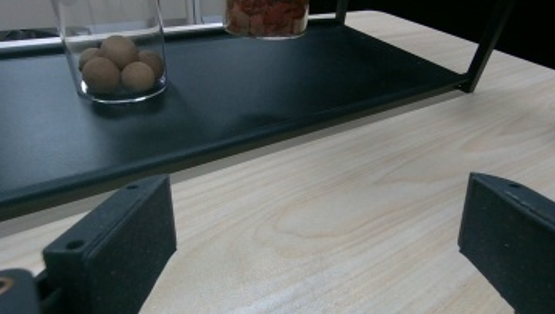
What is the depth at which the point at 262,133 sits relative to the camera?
21.1 cm

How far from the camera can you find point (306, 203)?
18.1 centimetres

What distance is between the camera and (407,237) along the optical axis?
0.544 feet

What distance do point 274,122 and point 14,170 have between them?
0.15 m

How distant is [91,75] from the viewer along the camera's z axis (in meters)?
0.22

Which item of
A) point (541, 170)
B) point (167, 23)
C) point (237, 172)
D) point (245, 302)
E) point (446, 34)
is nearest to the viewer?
point (245, 302)

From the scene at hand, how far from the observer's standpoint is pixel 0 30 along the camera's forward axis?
136.2cm

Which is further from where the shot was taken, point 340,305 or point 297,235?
point 297,235

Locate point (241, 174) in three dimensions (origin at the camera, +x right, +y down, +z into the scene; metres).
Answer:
(-0.021, 0.010, 0.197)

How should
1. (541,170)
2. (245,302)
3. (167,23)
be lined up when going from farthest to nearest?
(167,23) → (541,170) → (245,302)

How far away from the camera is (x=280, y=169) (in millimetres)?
203

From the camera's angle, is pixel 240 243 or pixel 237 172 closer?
pixel 240 243

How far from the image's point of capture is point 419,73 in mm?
326

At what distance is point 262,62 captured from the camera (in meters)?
0.32

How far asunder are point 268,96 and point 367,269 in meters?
0.16

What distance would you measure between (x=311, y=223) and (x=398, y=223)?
46 millimetres

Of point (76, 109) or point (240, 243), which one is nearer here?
point (240, 243)

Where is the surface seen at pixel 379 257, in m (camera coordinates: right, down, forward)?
(0.048, 0.047, 0.155)

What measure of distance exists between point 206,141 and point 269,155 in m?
0.04

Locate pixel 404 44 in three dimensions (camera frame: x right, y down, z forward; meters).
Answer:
(0.164, -0.146, 0.430)

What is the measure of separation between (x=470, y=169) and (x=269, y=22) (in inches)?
6.67

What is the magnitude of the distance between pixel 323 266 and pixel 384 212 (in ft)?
0.17

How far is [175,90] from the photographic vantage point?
25.8 cm
